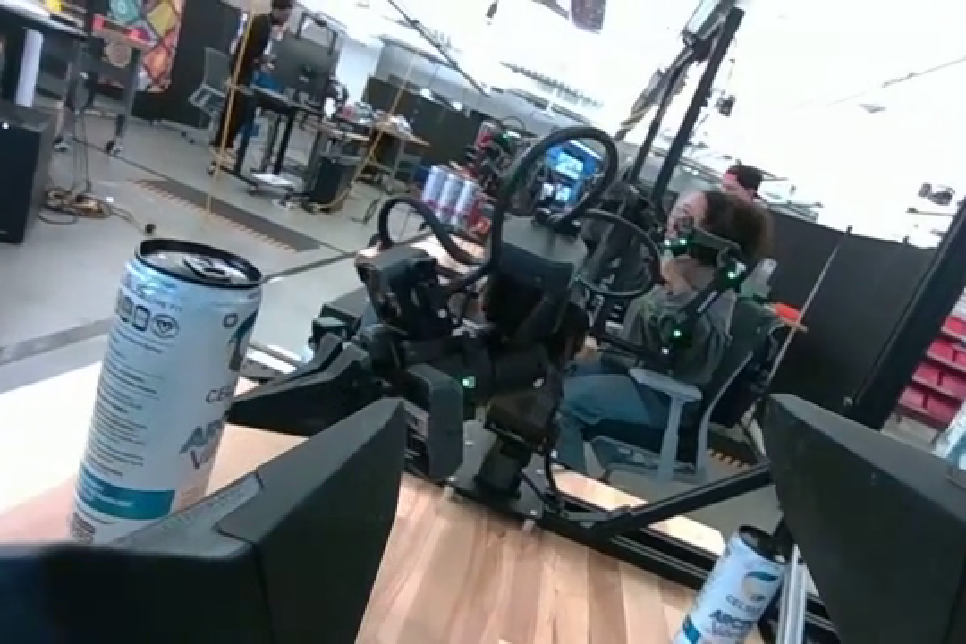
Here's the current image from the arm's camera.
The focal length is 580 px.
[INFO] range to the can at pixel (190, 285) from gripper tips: 8.6 inches.
